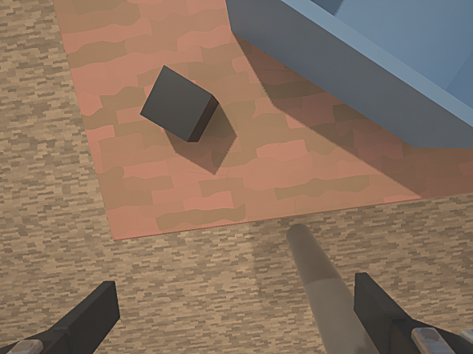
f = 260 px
Question: Verify: TCP axis passes within 4 centimetres of the spot at pixel (x=353, y=201). Yes or no?
Answer: no

Question: Verify: TCP axis passes within 5 centimetres of the spot at pixel (x=260, y=59). Yes or no?
Answer: no

Question: Verify: TCP axis passes within 5 centimetres of the block at (x=179, y=106). Yes or no?
Answer: no

Question: Verify: TCP axis passes within 5 centimetres of the spot at pixel (x=273, y=132). Yes or no?
Answer: no

Question: Advance the TCP 19 centimetres along its approach direction: would it remain short of the spot at pixel (x=353, y=201)? Yes or no?
Answer: no

